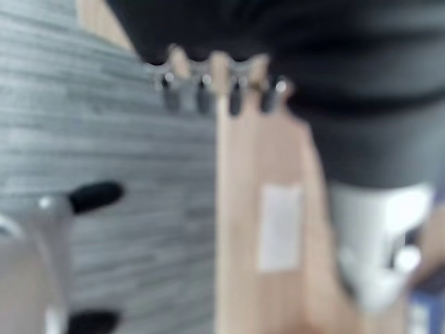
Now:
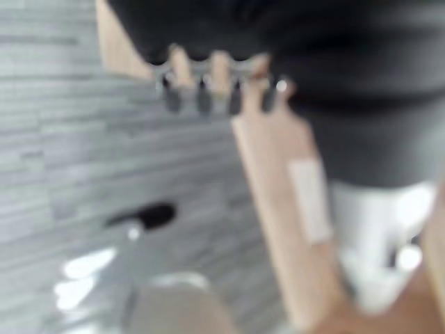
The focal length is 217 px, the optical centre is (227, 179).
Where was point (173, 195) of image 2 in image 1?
[128, 188]
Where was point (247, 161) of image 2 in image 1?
[221, 172]
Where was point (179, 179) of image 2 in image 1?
[139, 173]
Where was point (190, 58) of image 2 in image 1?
on the gripper
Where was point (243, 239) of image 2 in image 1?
[193, 251]
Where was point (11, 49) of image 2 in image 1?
out of view
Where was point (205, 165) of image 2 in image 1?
[174, 164]
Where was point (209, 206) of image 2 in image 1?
[166, 209]
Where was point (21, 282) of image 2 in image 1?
out of view
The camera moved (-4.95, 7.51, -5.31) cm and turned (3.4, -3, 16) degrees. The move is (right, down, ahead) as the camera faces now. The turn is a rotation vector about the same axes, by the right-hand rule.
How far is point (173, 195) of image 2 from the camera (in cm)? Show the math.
In image 1: (128, 188)
Lens distortion: small
With the camera's turn undone = (128, 188) rotated by (-3.4, 3, -16) degrees = (149, 226)
Shift in y = 226 - 195 = 31 px
Pixels from centre = 226 - 179 = 47 px
Depth = (focal length × move down - pixels from centre × move ahead) / shift = (217 × 7.51 - 47 × (-5.31)) / 31 = (1629.67 - (-249.57)) / 31 = 1879.24 / 31 = 60.6 cm
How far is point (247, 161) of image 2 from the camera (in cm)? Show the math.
In image 1: (221, 172)
Lens distortion: small
With the camera's turn undone = (221, 172) rotated by (-3.4, 3, -16) degrees = (232, 185)
Shift in y = 185 - 161 = 24 px
Pixels from centre = 185 - 179 = 6 px
Depth = (focal length × move down - pixels from centre × move ahead) / shift = (217 × 7.51 - 6 × (-5.31)) / 24 = (1629.67 - (-31.86)) / 24 = 1661.53 / 24 = 69.2 cm
